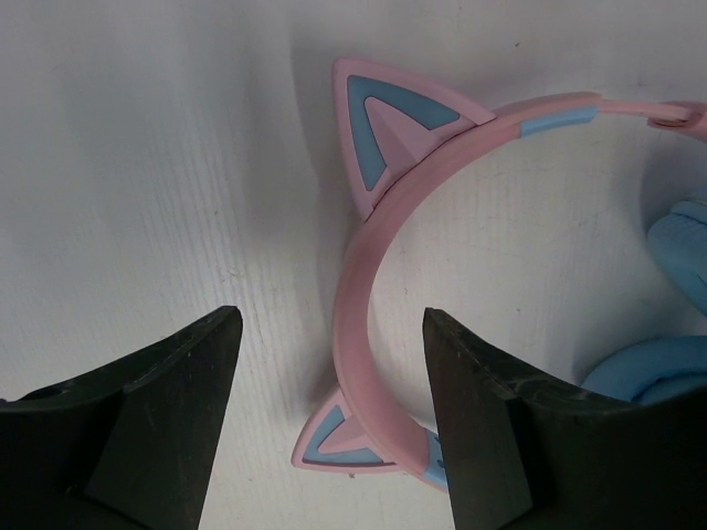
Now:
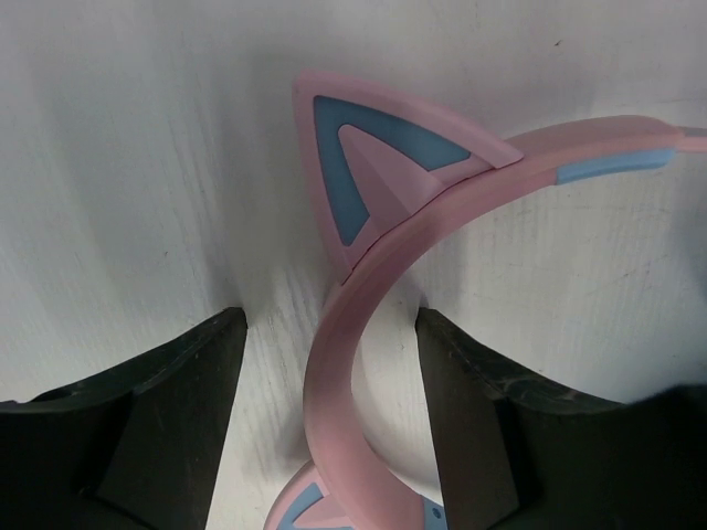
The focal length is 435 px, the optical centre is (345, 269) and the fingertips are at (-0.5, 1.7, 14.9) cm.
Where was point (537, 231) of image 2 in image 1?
[509, 189]
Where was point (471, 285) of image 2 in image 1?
[460, 235]
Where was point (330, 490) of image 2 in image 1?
[353, 411]
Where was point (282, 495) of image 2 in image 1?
[308, 421]
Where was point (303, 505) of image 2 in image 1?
[327, 429]
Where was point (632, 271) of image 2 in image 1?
[584, 221]
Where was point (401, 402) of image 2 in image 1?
[405, 342]
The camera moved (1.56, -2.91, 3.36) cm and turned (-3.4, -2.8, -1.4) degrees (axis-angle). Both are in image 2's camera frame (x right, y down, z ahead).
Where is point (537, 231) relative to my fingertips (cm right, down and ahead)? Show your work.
Same point in image 1: (509, 189)
Lens distortion: small
Without the rotation = (509, 189) rotated by (3.4, 2.8, 1.4) degrees = (538, 165)
Parallax in y = 165 − 231 = -66 px
Pixels from centre = 165 − 269 = -104 px
Depth = (focal length × move down − pixels from centre × move ahead) ÷ parallax = (435 × (-2.91) − (-104) × 3.36) ÷ (-66) = (-1265.85 − (-349.44)) ÷ (-66) = -916.41 ÷ (-66) = 13.9 cm
Right of the camera = (x − centre x) × depth ÷ focal length = (537 − 345) × 13.9 ÷ 435 = 6.1 cm
Down from the camera = (y − centre y) × depth ÷ focal length = (231 − 269) × 13.9 ÷ 435 = -1.2 cm
Offset = (right, down, depth) − fingertips = (6.1, -1.2, 13.9) − (-0.5, 1.7, 14.9) = (6.6, -2.9, -1.0) cm
Between the fingers? no
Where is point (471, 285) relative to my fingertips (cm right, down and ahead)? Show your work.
Same point in image 1: (460, 235)
Lens distortion: small
Without the rotation = (460, 235) rotated by (3.4, 2.8, 1.4) degrees = (485, 211)
Parallax in y = 211 − 285 = -74 px
Pixels from centre = 211 − 269 = -58 px
Depth = (focal length × move down − pixels from centre × move ahead) ÷ parallax = (435 × (-2.91) − (-58) × 3.36) ÷ (-74) = (-1265.85 − (-194.88)) ÷ (-74) = -1070.97 ÷ (-74) = 14.5 cm
Right of the camera = (x − centre x) × depth ÷ focal length = (471 − 345) × 14.5 ÷ 435 = 4.2 cm
Down from the camera = (y − centre y) × depth ÷ focal length = (285 − 269) × 14.5 ÷ 435 = 0.5 cm
Offset = (right, down, depth) − fingertips = (4.2, 0.5, 14.5) − (-0.5, 1.7, 14.9) = (4.7, -1.2, -0.4) cm
Between the fingers? maybe
